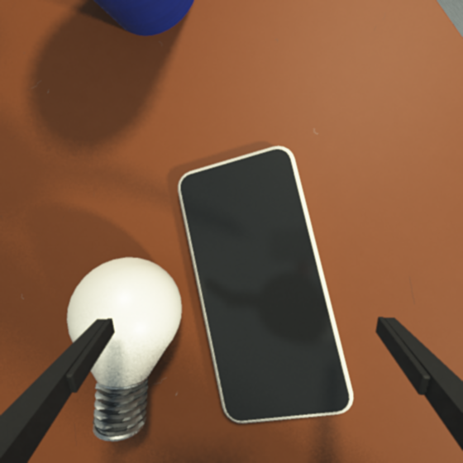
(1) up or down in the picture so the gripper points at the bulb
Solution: Down
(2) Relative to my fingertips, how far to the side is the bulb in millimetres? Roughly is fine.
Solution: Left 47 mm
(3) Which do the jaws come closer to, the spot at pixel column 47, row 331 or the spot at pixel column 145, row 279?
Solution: The spot at pixel column 145, row 279
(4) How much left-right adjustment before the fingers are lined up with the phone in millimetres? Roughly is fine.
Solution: Right 11 mm
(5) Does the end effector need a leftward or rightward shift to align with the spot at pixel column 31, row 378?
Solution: Left
